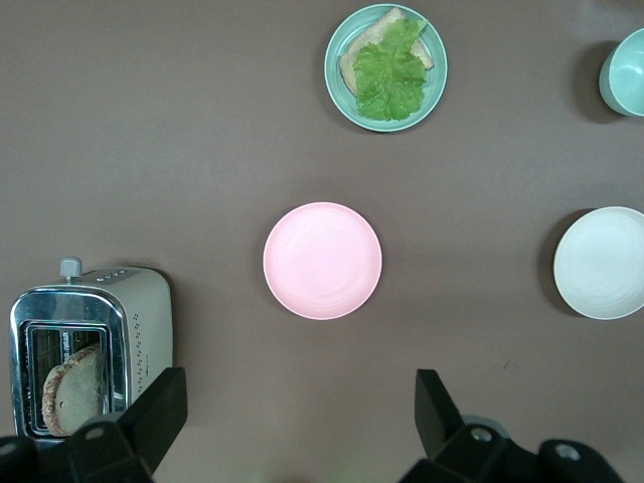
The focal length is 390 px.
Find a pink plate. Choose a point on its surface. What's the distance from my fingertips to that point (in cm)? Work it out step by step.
Where the fingertips would meet: pixel (300, 393), depth: about 16.4 cm
Pink plate: pixel (322, 260), depth: about 67.5 cm
Forward = object depth - fingertip depth = 67.5 - 16.4 = 51.1 cm
Right of the fingertips: about 0.6 cm
Down from the fingertips: about -3.8 cm
Straight-line distance = sqrt(forward^2 + right^2 + down^2) = sqrt(51.1^2 + 0.6^2 + (-3.8)^2) = 51.2 cm
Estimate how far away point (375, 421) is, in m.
0.714
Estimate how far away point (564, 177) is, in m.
0.673
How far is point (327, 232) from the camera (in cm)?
67.0
